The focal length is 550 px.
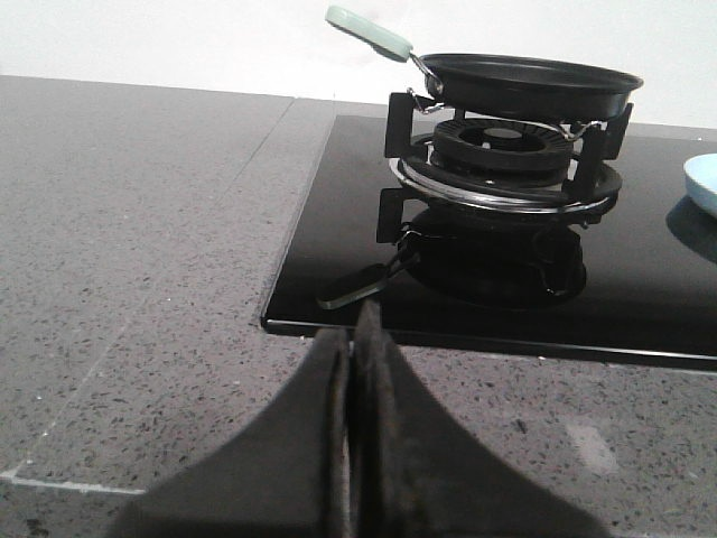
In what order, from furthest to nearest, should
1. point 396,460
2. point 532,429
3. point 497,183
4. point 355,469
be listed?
point 497,183, point 532,429, point 355,469, point 396,460

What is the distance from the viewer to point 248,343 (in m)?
0.241

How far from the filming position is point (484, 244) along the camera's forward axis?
0.335 m

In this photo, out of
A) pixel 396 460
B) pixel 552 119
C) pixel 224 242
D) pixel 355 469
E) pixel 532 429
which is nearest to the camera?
pixel 396 460

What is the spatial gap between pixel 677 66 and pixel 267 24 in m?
0.501

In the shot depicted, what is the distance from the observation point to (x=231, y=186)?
41.1 centimetres

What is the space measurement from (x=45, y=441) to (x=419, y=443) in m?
0.165

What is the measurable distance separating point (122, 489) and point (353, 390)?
106mm

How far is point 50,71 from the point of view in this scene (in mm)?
706

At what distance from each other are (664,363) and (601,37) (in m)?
0.538

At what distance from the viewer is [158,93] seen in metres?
0.673

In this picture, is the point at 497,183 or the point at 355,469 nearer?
the point at 355,469

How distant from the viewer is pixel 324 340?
0.114m

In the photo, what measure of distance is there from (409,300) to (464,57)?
0.961 ft

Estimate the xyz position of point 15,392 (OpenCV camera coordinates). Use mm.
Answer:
(-128, 55, 206)

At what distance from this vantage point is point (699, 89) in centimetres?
68.5

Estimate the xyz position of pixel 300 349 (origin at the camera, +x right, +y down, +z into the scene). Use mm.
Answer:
(-26, 46, 239)

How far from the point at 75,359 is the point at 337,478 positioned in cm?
18.8

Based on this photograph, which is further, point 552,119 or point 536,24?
point 536,24

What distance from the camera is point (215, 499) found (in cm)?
5.7

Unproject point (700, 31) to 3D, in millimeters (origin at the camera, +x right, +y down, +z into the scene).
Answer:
(404, -251, 655)

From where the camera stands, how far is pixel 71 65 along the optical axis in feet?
2.300

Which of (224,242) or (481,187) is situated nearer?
(224,242)
